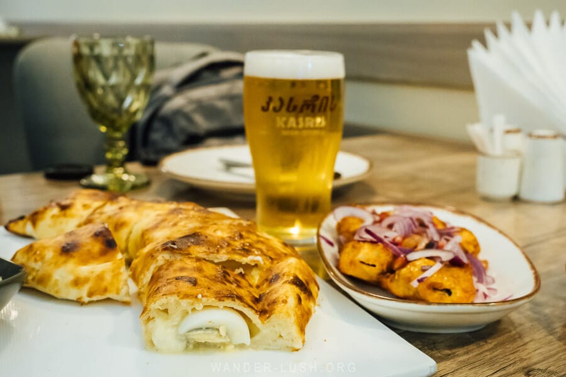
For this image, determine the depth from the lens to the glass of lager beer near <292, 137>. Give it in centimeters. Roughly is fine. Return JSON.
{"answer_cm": 68}
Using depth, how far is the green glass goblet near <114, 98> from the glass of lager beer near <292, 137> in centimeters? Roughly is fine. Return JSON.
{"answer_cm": 29}
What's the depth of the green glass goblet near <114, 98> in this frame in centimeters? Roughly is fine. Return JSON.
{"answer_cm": 90}
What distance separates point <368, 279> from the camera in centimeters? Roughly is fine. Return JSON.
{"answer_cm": 59}
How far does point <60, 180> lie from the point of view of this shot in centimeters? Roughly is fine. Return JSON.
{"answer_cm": 94}
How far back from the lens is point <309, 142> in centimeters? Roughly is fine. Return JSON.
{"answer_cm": 68}
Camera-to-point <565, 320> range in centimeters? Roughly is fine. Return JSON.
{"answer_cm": 57}
